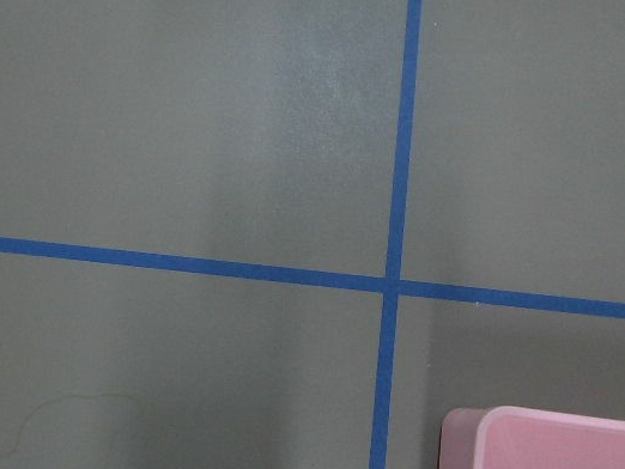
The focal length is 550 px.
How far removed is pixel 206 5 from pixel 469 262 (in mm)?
267

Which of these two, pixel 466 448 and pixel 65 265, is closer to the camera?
pixel 466 448

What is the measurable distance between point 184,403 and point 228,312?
0.211 ft

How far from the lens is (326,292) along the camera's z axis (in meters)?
0.370

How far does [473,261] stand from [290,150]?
0.482 feet

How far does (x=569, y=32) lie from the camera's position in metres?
0.414

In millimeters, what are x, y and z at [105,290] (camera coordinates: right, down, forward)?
(-139, 38, 367)

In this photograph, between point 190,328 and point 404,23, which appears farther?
point 404,23

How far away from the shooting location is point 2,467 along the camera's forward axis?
0.342 meters

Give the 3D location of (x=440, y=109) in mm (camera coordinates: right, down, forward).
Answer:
(90, -89, 399)

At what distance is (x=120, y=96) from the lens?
397mm

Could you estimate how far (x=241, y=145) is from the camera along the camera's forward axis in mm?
391

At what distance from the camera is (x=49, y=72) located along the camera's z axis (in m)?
0.400

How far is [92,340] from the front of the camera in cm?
36.0

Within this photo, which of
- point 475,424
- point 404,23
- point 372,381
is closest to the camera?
point 475,424

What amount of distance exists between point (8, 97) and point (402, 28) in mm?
291

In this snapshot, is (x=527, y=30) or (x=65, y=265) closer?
(x=65, y=265)

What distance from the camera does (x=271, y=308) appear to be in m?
0.367

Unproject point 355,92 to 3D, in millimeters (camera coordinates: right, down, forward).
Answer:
(30, -102, 401)

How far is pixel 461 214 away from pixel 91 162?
260 millimetres

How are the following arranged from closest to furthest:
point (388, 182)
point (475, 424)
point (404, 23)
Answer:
point (475, 424) < point (388, 182) < point (404, 23)

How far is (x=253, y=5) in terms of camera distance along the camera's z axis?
1.359ft

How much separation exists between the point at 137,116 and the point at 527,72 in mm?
282
